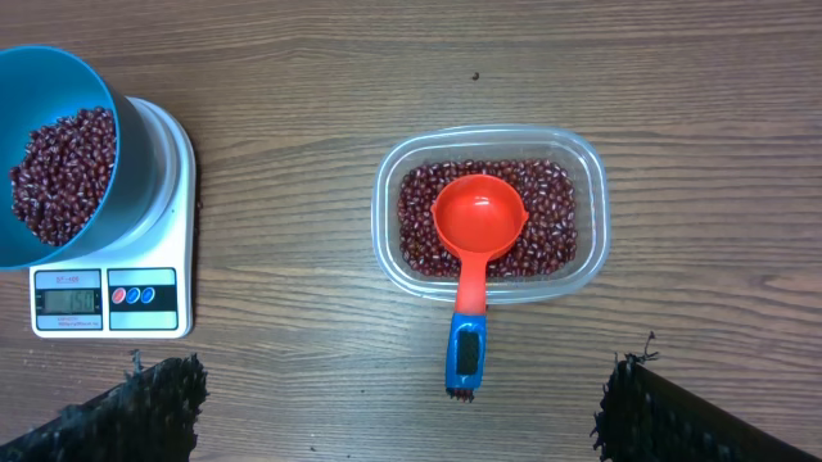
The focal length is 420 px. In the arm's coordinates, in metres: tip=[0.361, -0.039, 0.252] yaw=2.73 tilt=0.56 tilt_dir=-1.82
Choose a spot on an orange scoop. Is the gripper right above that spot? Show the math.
Orange scoop: pixel (478, 209)
Where the gripper would land: (441, 307)
Gap right in the image ≈ 0.029 m
Gap up in the image ≈ 0.076 m
Image right, in the arm's axes = (cos(yaw), sin(yaw)) = (cos(2.73), sin(2.73)) = (-0.916, 0.400)
Image up, in the arm's axes = (-sin(yaw), cos(yaw)) = (-0.400, -0.916)
Move = gap right * image right + gap up * image up = 0.029 * (-0.916, 0.400) + 0.076 * (-0.400, -0.916) = (-0.057, -0.058) m
New position = tip + move = (0.361, -0.039) + (-0.057, -0.058) = (0.304, -0.097) m
Length of the move = sqrt((-0.057)^2 + (-0.058)^2) = 0.081 m
Lined up (within 0.02 m)? 0.081 >= 0.02, so no
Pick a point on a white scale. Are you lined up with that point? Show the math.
White scale: pixel (112, 294)
Where the gripper would land: (441, 307)
Gap right in the image ≈ -0.294 m
Gap up in the image ≈ 0.009 m
Image right, in the arm's axes = (cos(yaw), sin(yaw)) = (cos(2.73), sin(2.73)) = (-0.916, 0.400)
Image up, in the arm's axes = (-sin(yaw), cos(yaw)) = (-0.400, -0.916)
Move = gap right * image right + gap up * image up = -0.294 * (-0.916, 0.400) + 0.009 * (-0.400, -0.916) = (0.266, -0.126) m
New position = tip + move = (0.361, -0.039) + (0.266, -0.126) = (0.627, -0.165) m
Length of the move = sqrt(0.266^2 + (-0.126)^2) = 0.294 m
Lined up (within 0.02 m)? 0.294 >= 0.02, so no
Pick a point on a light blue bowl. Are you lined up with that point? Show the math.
Light blue bowl: pixel (53, 85)
Where the gripper would land: (441, 307)
Gap right in the image ≈ -0.320 m
Gap up in the image ≈ 0.183 m
Image right, in the arm's axes = (cos(yaw), sin(yaw)) = (cos(2.73), sin(2.73)) = (-0.916, 0.400)
Image up, in the arm's axes = (-sin(yaw), cos(yaw)) = (-0.400, -0.916)
Move = gap right * image right + gap up * image up = -0.320 * (-0.916, 0.400) + 0.183 * (-0.400, -0.916) = (0.220, -0.296) m
New position = tip + move = (0.361, -0.039) + (0.220, -0.296) = (0.581, -0.335) m
Length of the move = sqrt(0.220^2 + (-0.296)^2) = 0.369 m
Lined up (within 0.02 m)? 0.369 >= 0.02, so no
